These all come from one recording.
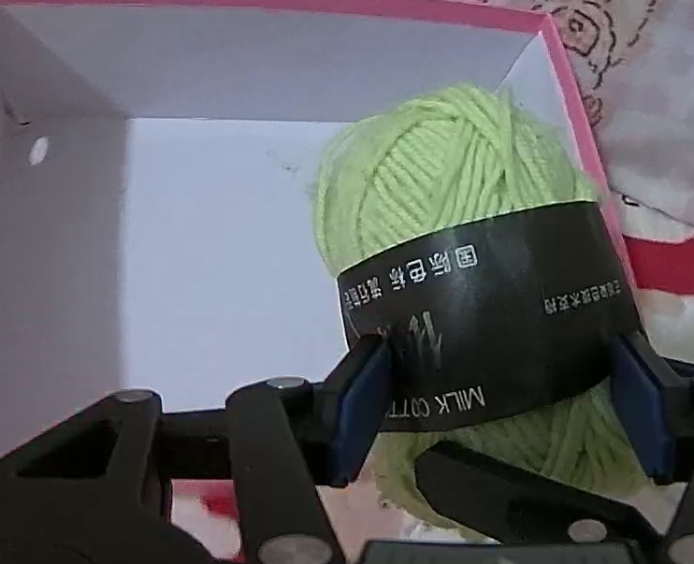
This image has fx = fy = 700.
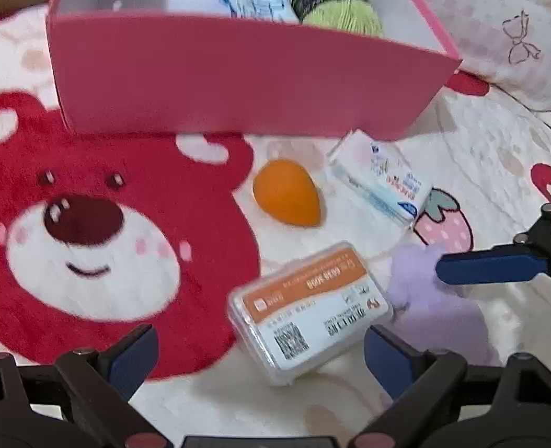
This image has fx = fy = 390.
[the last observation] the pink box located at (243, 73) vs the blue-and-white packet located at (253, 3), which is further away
blue-and-white packet
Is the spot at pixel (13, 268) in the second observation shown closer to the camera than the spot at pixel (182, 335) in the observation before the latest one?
Yes
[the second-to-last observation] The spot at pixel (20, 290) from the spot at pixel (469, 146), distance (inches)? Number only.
10.5
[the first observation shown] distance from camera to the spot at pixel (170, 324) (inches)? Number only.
13.1
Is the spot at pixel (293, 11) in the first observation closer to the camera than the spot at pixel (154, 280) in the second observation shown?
No
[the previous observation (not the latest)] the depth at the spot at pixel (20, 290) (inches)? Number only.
12.6
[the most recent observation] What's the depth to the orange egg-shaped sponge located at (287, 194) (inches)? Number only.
9.9
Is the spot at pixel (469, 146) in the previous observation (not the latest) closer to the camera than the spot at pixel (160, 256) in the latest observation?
Yes
